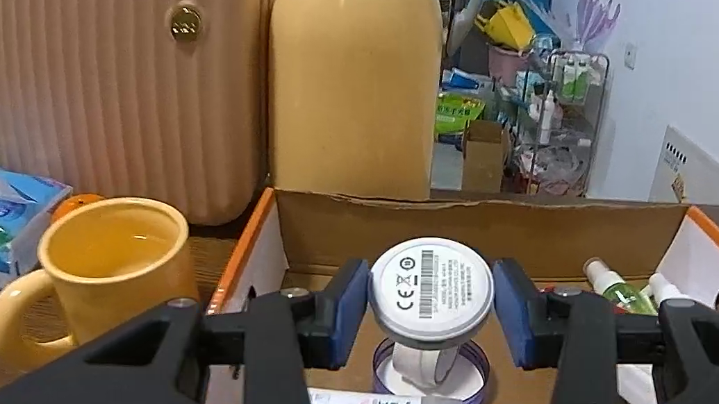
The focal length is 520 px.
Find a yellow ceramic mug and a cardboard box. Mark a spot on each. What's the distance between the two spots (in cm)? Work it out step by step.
Yellow ceramic mug: at (116, 257), depth ~ 29.1 cm
Cardboard box: at (487, 139), depth ~ 214.8 cm
Offset in the image plane ~ 44.3 cm
Depth offset = 214.8 - 29.1 = 185.7 cm
Total distance = sqrt(offset in the image plane**2 + depth offset**2) = sqrt(44.3**2 + 185.7**2) = 190.9 cm
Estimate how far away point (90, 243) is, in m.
0.277
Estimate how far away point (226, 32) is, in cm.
34.4
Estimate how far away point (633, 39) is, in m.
1.732
